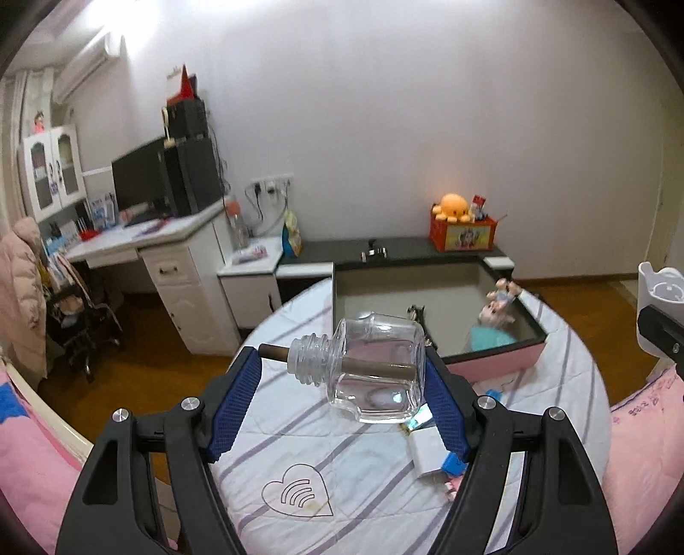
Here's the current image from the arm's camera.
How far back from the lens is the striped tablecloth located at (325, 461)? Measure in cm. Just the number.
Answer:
21.9
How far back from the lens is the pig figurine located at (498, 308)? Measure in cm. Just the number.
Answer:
32.4
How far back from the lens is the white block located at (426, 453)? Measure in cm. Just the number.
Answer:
20.1
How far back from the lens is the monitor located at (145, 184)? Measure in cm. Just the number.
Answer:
116.2
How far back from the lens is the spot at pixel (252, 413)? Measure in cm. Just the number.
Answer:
27.3
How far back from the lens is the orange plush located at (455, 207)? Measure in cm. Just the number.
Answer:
114.0
